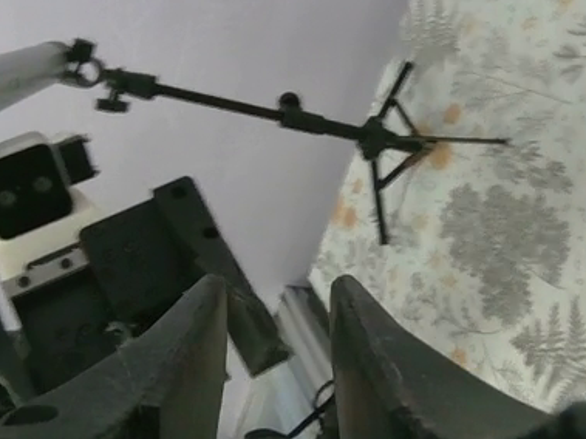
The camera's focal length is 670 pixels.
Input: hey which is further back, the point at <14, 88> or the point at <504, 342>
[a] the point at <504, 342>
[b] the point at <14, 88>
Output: [a]
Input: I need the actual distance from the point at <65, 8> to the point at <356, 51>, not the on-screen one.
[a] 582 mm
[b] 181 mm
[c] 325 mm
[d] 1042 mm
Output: [c]
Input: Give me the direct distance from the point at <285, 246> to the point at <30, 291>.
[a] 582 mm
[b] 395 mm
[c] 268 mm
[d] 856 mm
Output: [a]
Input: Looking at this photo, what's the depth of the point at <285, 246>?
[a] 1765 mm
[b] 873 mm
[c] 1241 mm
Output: [b]
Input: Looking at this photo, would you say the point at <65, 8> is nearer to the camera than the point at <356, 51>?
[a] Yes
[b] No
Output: [a]
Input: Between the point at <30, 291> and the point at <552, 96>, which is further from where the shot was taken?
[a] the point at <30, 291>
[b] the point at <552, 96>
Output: [b]
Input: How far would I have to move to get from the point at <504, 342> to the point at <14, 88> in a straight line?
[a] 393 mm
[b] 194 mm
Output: [a]
